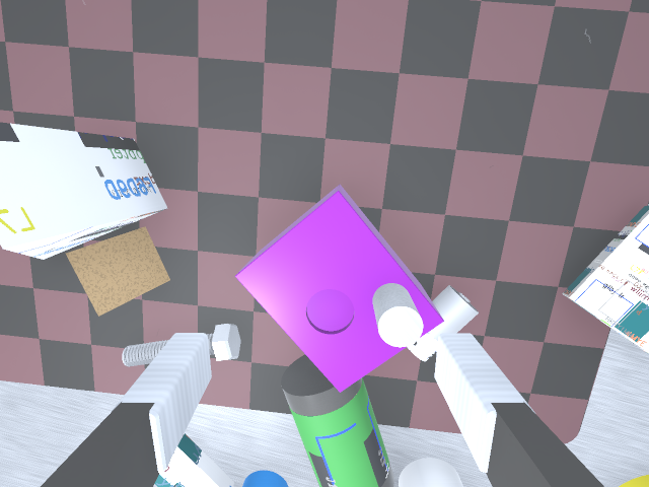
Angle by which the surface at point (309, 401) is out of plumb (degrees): 79 deg
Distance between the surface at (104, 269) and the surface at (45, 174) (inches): 3.3 inches
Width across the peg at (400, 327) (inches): 0.8 inches
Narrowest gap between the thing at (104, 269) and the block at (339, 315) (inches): 2.9 inches
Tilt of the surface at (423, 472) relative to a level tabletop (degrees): 88 deg
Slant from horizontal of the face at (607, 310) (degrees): 15 deg
